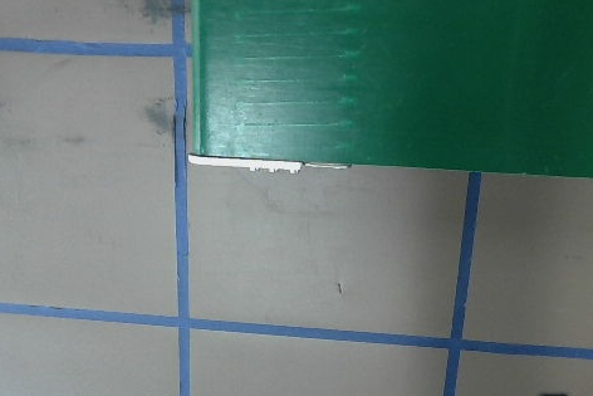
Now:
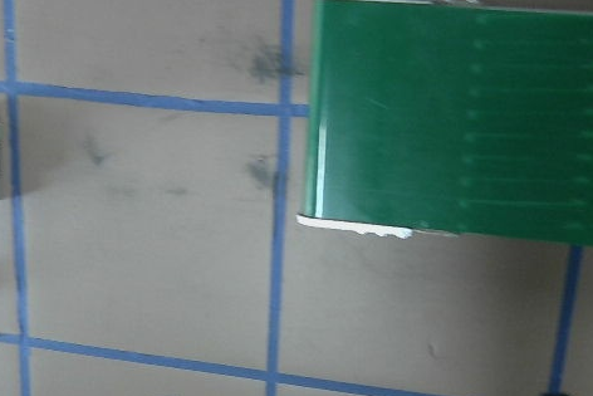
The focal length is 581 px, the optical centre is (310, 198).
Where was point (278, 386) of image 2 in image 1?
[191, 332]
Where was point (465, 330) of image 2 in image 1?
[371, 265]
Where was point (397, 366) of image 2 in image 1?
[307, 305]
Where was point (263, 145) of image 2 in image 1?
[159, 87]
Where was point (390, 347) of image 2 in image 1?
[299, 287]
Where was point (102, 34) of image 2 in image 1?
out of view
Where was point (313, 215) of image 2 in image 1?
[202, 153]
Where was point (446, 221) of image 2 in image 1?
[335, 153]
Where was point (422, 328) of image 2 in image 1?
[329, 266]
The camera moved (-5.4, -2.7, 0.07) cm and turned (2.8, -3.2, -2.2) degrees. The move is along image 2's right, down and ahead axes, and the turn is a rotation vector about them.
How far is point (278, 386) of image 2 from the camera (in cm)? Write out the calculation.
Match in image 1: (191, 332)
Lens distortion: small
With the camera's turn undone = (191, 332) rotated by (-2.8, 3.2, 2.2) degrees = (218, 357)
Parallax in x = 218 - 278 = -60 px
Pixels from centre = 218 - 310 = -92 px
Depth = (focal length * move right - pixels from centre * move ahead) / parallax = (581 * (-5.4) - (-92) * 0.07) / (-60) = (-3137.4 - (-6.44)) / (-60) = -3130.96 / (-60) = 52.2 cm
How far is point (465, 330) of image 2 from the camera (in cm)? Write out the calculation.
Match in image 1: (371, 265)
Lens distortion: small
With the camera's turn undone = (371, 265) rotated by (-2.8, 3.2, 2.2) degrees = (401, 298)
Parallax in x = 401 - 465 = -64 px
Pixels from centre = 401 - 310 = 91 px
Depth = (focal length * move right - pixels from centre * move ahead) / parallax = (581 * (-5.4) - 91 * 0.07) / (-64) = (-3137.4 - 6.37) / (-64) = -3143.77 / (-64) = 49.1 cm
